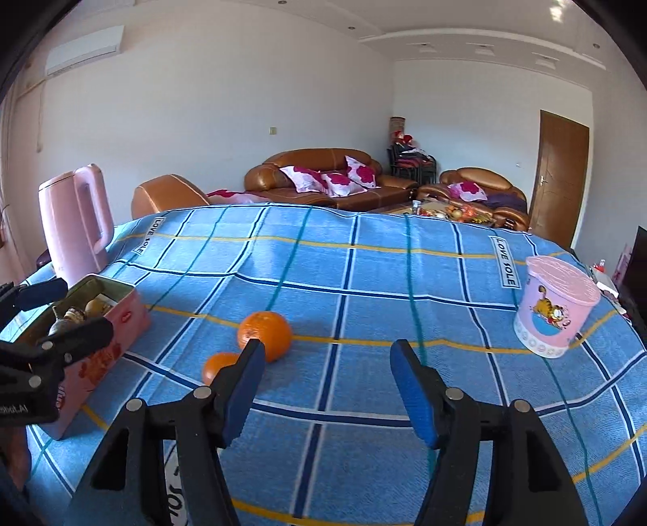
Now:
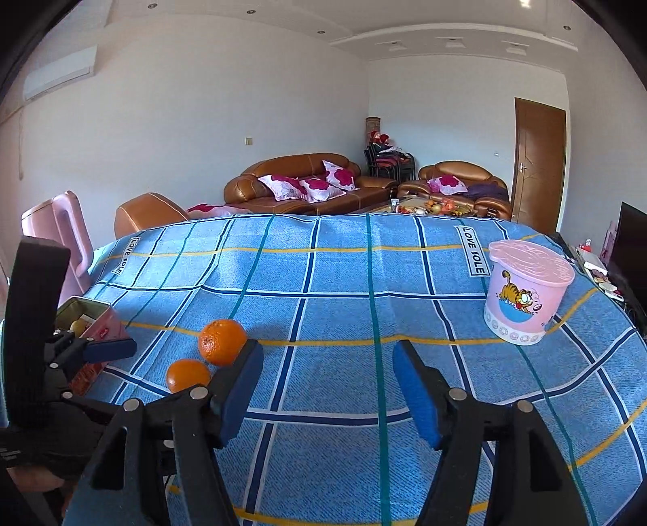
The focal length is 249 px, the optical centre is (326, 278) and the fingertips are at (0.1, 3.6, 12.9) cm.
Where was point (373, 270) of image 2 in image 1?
[412, 272]
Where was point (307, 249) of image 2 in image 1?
[346, 245]
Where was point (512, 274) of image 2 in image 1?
[548, 290]
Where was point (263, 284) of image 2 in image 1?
[301, 277]
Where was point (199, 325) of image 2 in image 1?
[234, 315]
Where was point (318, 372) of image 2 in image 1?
[365, 372]
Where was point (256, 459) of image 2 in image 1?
[304, 461]
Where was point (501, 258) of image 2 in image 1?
[539, 273]
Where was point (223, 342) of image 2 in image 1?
[269, 337]
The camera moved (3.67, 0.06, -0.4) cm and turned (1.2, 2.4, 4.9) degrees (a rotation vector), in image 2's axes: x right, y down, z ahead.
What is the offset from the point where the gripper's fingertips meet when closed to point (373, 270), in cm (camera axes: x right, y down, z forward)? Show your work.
In image 1: (412, 272)
Lens distortion: too large to triangulate
Depth by eye ≈ 31.7 cm
Right of the camera = (x − centre x) × depth ÷ focal length = (373 − 326) × 31.7 ÷ 249 = 6.0 cm
Down from the camera = (y − centre y) × depth ÷ focal length = (270 − 278) × 31.7 ÷ 249 = -1.0 cm
From the fingertips = (right, down, depth) − fingertips = (6.0, -1.0, 31.7) − (0.1, 3.6, 12.9) = (5.9, -4.6, 18.8) cm
Between the fingers? no
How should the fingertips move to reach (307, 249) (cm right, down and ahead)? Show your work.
In image 1: (346, 245)
Lens distortion: small
With the camera's turn undone = (346, 245) rotated by (-1.2, -2.4, -4.9) degrees = (333, 249)
Parallax in x = 333 − 307 = 26 px
Pixels from centre = 333 − 326 = 7 px
Depth = (focal length × move right − pixels from centre × move ahead) ÷ parallax = (249 × 3.67 − 7 × (-0.4)) ÷ 26 = (913.83 − (-2.8)) ÷ 26 = 916.63 ÷ 26 = 35.3 cm
Right of the camera = (x − centre x) × depth ÷ focal length = (307 − 326) × 35.3 ÷ 249 = -2.7 cm
Down from the camera = (y − centre y) × depth ÷ focal length = (249 − 278) × 35.3 ÷ 249 = -4.1 cm
From the fingertips = (right, down, depth) − fingertips = (-2.7, -4.1, 35.3) − (0.1, 3.6, 12.9) = (-2.8, -7.7, 22.4) cm
Between the fingers? no
